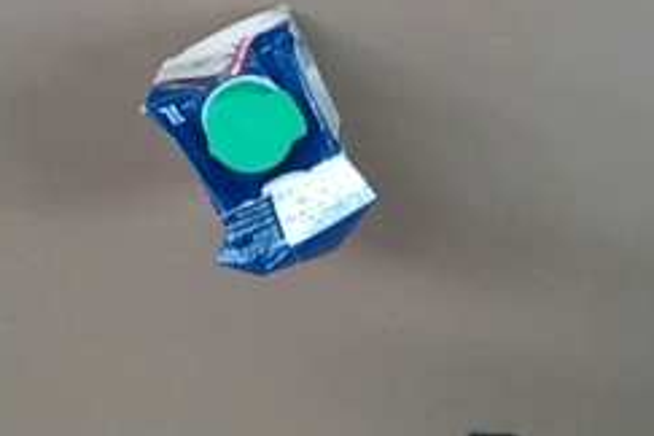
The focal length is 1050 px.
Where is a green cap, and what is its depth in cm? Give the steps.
Position in the image: (251, 122)
Edge pixels: (213, 95), (287, 154)
Apparent size = sqrt((287 - 213)^2 + (154 - 95)^2) = 95 px
Real size: about 3.4 cm
Distance = focal length * real size / apparent size = 1050 * 3.4 / 95 = 37.6 cm
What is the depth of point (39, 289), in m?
0.585
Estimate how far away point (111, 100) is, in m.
0.571
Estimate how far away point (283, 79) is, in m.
0.385
